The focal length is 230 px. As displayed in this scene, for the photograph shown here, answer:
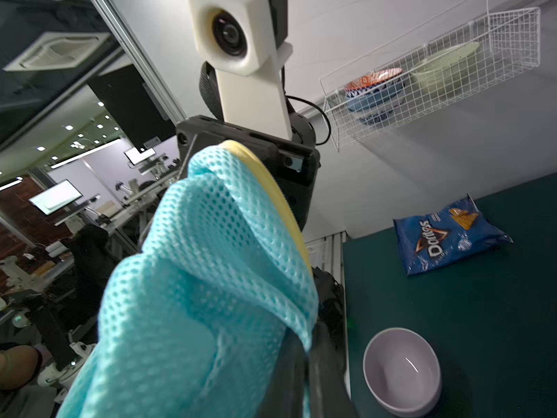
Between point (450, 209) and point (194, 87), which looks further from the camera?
point (194, 87)

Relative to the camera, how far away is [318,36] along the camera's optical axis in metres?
0.547

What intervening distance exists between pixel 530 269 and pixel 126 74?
1127 millimetres

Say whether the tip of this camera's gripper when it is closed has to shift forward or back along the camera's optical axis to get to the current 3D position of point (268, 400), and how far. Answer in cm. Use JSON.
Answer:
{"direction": "back", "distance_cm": 3.5}

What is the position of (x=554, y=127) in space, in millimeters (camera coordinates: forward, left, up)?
(518, -703, 193)

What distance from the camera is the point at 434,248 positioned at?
553mm

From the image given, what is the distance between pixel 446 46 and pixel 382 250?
0.503 meters

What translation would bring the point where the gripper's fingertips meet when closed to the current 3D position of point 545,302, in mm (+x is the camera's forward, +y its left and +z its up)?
(288, -482, -114)

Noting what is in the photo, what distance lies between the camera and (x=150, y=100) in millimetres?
780

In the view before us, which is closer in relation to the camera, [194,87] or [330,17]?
[330,17]

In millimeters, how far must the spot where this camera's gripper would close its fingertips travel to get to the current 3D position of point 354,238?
731

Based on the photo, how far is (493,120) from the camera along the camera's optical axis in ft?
1.777

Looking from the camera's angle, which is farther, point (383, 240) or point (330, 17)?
point (383, 240)

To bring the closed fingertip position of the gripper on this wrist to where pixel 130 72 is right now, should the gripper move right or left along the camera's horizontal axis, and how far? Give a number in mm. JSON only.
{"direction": "left", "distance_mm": 447}

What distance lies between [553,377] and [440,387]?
0.174 meters

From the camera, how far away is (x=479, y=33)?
468mm

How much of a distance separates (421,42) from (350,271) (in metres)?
0.567

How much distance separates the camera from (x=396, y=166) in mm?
648

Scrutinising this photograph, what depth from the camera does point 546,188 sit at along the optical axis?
54.9 centimetres

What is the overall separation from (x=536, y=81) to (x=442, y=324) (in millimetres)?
579

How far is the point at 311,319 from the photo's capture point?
3.65 inches

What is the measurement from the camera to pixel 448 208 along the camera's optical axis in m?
0.615

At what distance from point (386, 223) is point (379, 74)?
16.36 inches

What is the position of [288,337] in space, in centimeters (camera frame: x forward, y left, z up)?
(8.5, -0.4, -4.3)

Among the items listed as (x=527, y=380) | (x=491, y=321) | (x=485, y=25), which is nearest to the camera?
(x=527, y=380)

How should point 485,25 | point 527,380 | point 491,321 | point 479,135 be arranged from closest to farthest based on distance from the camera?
point 527,380 < point 491,321 < point 485,25 < point 479,135

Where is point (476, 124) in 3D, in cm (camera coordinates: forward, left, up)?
(55.4, -51.7, 20.5)
